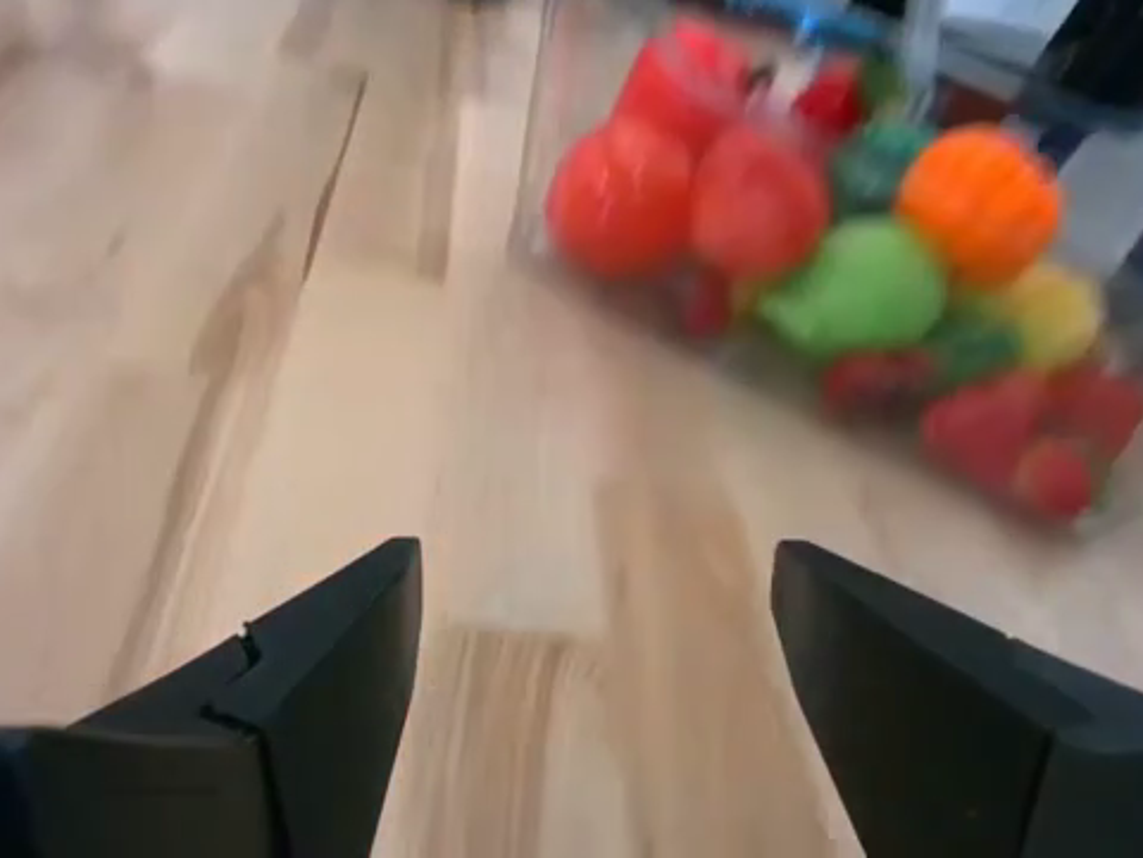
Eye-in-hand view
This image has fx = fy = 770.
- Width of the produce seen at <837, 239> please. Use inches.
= 2.1
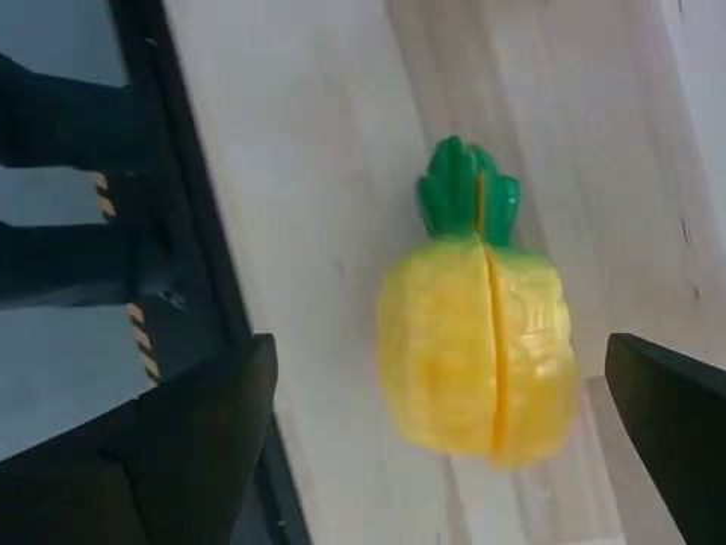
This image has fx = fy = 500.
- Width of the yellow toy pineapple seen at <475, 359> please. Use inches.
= 1.8
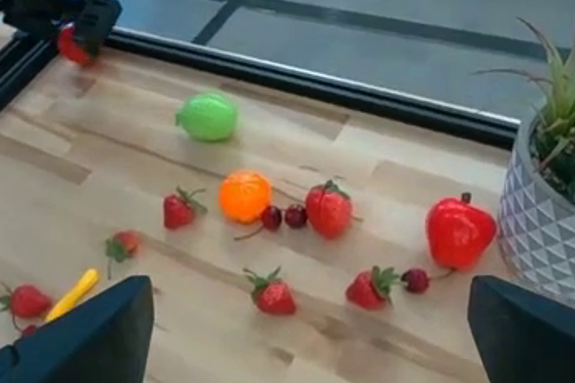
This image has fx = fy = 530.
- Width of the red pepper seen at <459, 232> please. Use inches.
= 2.2
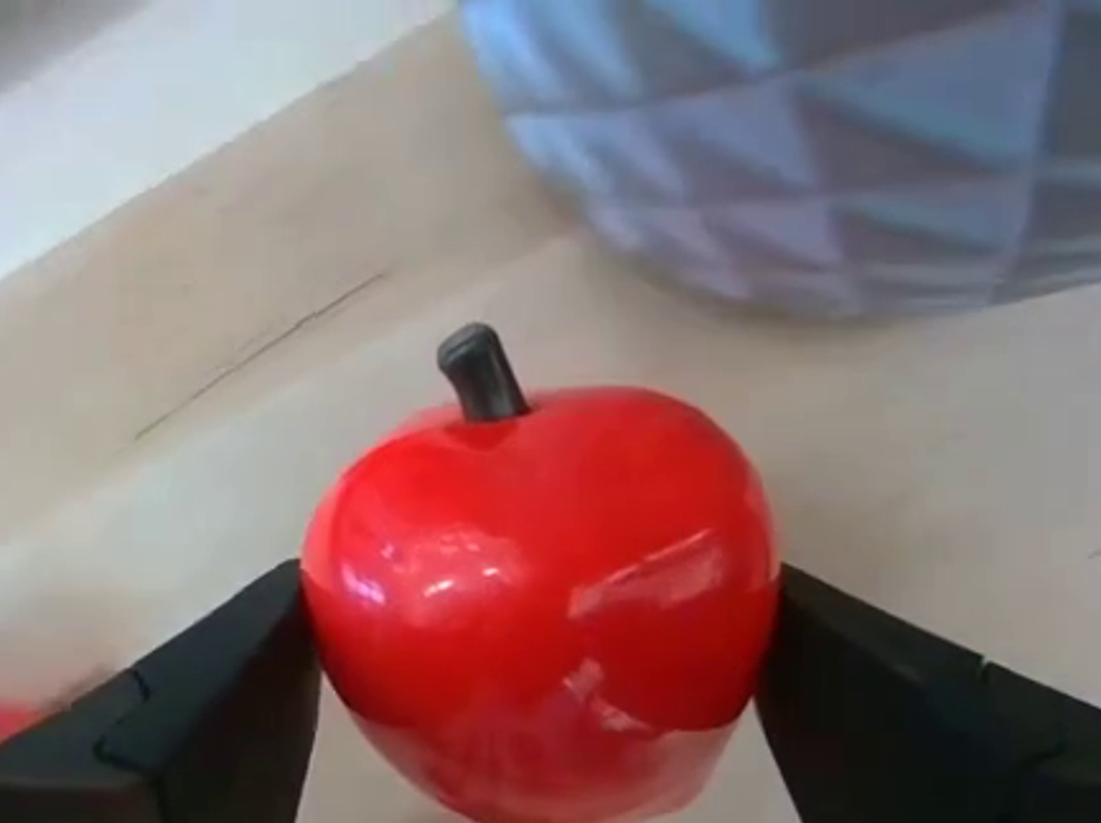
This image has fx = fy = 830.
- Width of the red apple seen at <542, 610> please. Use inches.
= 2.0
